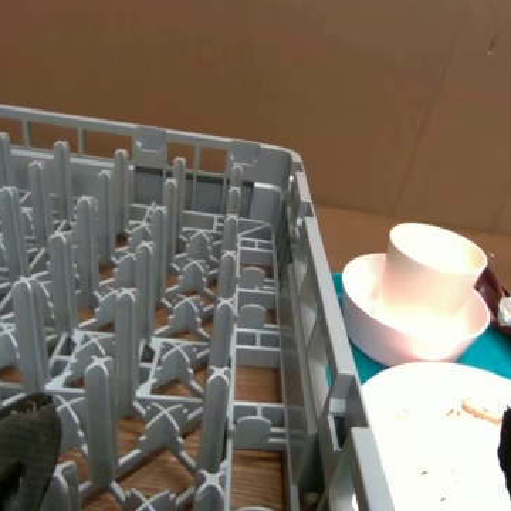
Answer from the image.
In this wrist-cam shot, is the white cup on the left or the right side of the fingers? Answer in a sentence.
To reach the white cup, the hand has to go right.

In this wrist-cam shot, is the plate located at 437,442 on the left or the right side of the fingers? Answer in a sentence.
To reach the plate located at 437,442, the hand has to go right.

In this wrist-cam shot, is the teal tray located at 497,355 on the left or the right side of the fingers? Answer in a sentence.
To reach the teal tray, the hand has to go right.

Along the gripper's pointing direction, how far is the fingertip plane from the plate located at 437,442 in centimetres? Roughly is fine. Answer in a sentence.
Along the tool axis, the plate located at 437,442 sits beyond the tool tip by 14 cm.

How far forward until the jaws are level with the white cup in centimetres? Roughly is fine. Answer in a sentence.
In the pointing direction, the distance still to close between the jaws and the white cup is 27 cm.

